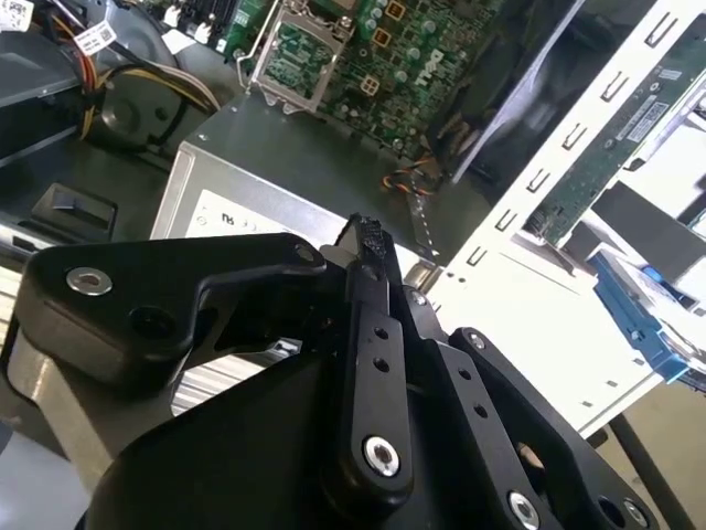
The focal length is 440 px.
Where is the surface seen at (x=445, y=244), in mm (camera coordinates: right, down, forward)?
(50, -10, 234)

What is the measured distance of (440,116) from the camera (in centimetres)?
27.2

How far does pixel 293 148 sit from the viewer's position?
0.855ft

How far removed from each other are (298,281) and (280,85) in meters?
0.247

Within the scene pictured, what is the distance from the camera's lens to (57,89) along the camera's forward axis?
0.262 metres

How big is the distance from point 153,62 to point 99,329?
0.319 meters

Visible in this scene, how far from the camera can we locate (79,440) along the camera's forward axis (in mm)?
63

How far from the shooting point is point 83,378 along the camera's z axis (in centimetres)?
6.7

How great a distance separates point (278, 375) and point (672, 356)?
285 millimetres

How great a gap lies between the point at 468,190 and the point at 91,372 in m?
0.208

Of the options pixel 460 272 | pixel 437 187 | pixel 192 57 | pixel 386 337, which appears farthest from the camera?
pixel 192 57

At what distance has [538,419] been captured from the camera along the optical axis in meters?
0.095

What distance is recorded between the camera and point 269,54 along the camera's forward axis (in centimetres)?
29.8

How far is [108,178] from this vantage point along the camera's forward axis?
325 mm

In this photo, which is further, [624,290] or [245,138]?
[624,290]

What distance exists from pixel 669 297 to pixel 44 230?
0.454 metres

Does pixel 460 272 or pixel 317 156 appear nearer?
pixel 460 272

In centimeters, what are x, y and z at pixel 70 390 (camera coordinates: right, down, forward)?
(-4.2, 1.9, 6.4)

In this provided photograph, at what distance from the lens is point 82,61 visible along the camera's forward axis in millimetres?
280

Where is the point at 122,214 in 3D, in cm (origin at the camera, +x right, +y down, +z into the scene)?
(-15.9, -3.4, 30.2)

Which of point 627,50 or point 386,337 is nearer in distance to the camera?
point 386,337

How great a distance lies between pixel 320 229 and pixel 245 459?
0.547ft

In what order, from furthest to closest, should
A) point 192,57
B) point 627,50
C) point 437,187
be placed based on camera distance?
1. point 192,57
2. point 437,187
3. point 627,50
